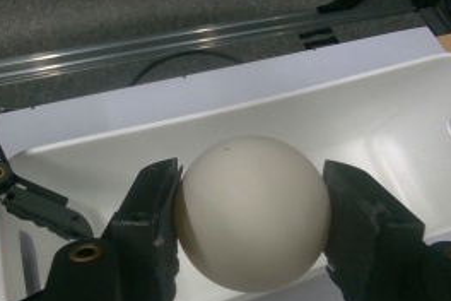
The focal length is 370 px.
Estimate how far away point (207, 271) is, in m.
0.090
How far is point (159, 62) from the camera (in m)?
1.173
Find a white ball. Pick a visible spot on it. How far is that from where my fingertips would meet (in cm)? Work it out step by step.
Where the fingertips would meet: at (242, 199), depth ≈ 11.2 cm
White ball: at (251, 197), depth ≈ 8.4 cm
Forward = object depth - fingertip depth = 8.4 - 11.2 = -2.8 cm
Right of the fingertips ≈ 0.0 cm
Down from the fingertips ≈ -0.2 cm
Total distance = √(forward² + right² + down²) = √((-2.8)² + 0.0² + (-0.2)²) = 2.8 cm
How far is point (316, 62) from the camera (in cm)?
33.6
